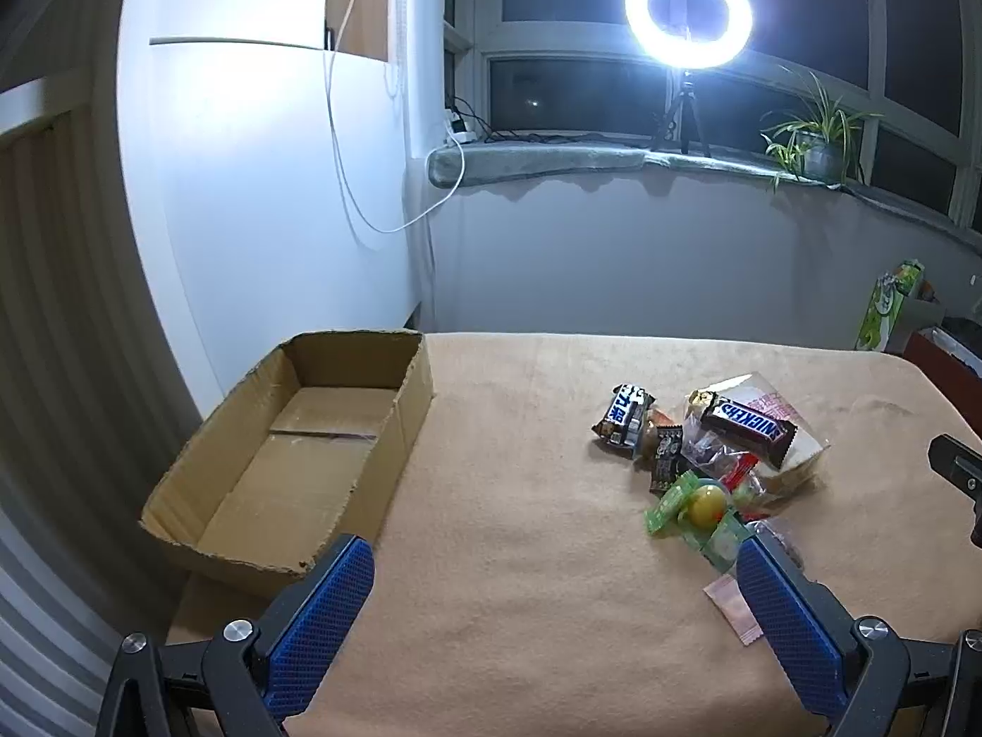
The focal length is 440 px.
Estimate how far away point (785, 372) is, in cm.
46.3
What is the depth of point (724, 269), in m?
0.863
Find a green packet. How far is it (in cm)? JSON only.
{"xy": [663, 513], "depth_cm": 28.7}
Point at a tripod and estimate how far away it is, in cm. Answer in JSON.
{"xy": [687, 99], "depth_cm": 71.1}
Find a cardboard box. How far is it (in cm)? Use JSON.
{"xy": [299, 459], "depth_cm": 33.1}
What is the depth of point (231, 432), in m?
0.303
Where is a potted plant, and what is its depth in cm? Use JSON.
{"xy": [820, 144], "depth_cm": 66.4}
